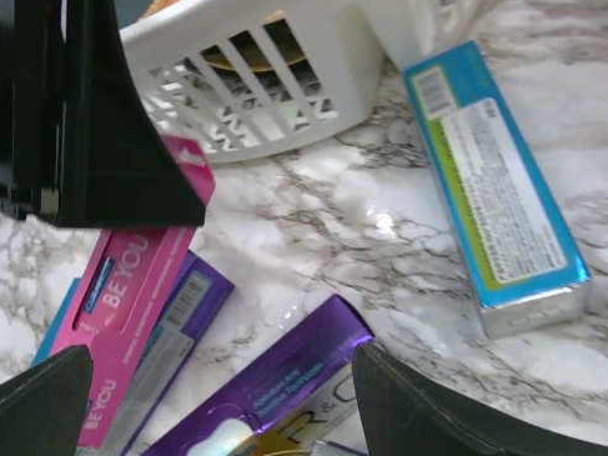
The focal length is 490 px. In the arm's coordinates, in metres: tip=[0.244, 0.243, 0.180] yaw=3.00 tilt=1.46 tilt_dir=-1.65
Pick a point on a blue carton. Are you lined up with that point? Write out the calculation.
Blue carton: at (492, 189)
Going straight down, the gripper lands at: (352, 448)
Offset right in the image ≈ 0.096 m
Offset up in the image ≈ 0.121 m
Image right, in the arm's axes = (cos(yaw), sin(yaw)) = (cos(3.00), sin(3.00)) = (-0.990, 0.141)
Image up, in the arm's axes = (-sin(yaw), cos(yaw)) = (-0.141, -0.990)
Move = offset right × image right + offset up × image up = 0.096 × (-0.990, 0.141) + 0.121 × (-0.141, -0.990) = (-0.112, -0.106) m
Target = tip + move = (0.244, 0.243) + (-0.112, -0.106) = (0.132, 0.137) m
Length of the move = √((-0.112)² + (-0.106)²) = 0.154 m
Lined up (within 0.02 m)? 0.154 ≥ 0.02, so no
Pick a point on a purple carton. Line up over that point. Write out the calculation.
Purple carton: at (267, 401)
Going straight down, the gripper lands at: (352, 448)
Offset right in the image ≈ -0.042 m
Offset up in the image ≈ 0.029 m
Image right, in the arm's axes = (cos(yaw), sin(yaw)) = (cos(3.00), sin(3.00)) = (-0.990, 0.141)
Image up, in the arm's axes = (-sin(yaw), cos(yaw)) = (-0.141, -0.990)
Move = offset right × image right + offset up × image up = -0.042 × (-0.990, 0.141) + 0.029 × (-0.141, -0.990) = (0.037, -0.035) m
Target = tip + move = (0.244, 0.243) + (0.037, -0.035) = (0.281, 0.208) m
Length of the move = √(0.037² + (-0.035)²) = 0.051 m
Lined up already (within 0.02 m)? 0.051 ≥ 0.02, so no
